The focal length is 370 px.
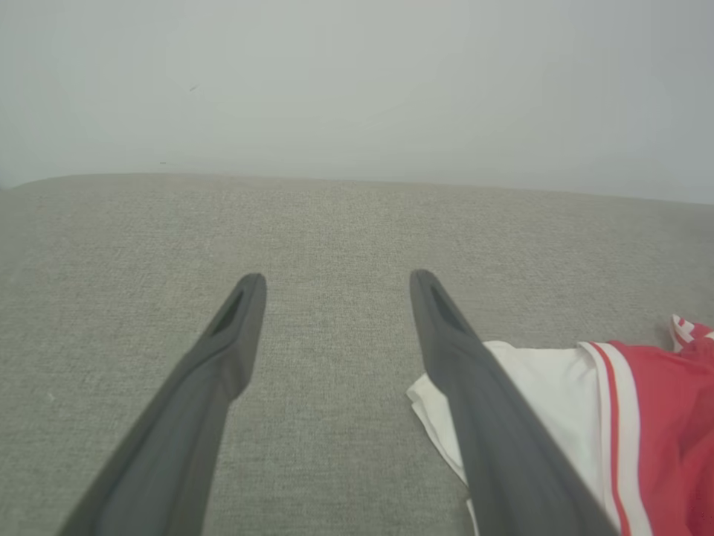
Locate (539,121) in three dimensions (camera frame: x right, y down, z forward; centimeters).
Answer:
(26.3, -21.2, 52.0)

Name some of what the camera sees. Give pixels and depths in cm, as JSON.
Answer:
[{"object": "pale wall", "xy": [356, 82], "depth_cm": 47.2}, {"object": "garment", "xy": [661, 418], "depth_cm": 17.5}]

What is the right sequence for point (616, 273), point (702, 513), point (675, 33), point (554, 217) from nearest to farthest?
1. point (702, 513)
2. point (616, 273)
3. point (554, 217)
4. point (675, 33)

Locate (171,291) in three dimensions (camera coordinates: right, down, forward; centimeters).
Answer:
(-12.4, 1.5, 24.2)

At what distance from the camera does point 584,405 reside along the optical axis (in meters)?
0.185

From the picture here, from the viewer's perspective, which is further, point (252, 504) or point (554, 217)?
point (554, 217)

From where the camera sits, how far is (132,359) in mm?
202

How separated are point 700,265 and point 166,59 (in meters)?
0.617

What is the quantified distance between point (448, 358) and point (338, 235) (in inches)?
9.19

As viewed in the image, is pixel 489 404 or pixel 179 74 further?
pixel 179 74

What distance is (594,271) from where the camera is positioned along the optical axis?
0.966 ft

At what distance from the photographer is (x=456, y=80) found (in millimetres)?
476

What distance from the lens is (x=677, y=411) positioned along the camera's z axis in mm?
178

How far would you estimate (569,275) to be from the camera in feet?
0.940

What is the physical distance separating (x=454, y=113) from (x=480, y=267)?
1.024 feet

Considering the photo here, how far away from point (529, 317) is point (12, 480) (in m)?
0.292

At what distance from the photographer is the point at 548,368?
0.203 m

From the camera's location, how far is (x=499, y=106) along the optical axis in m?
0.502
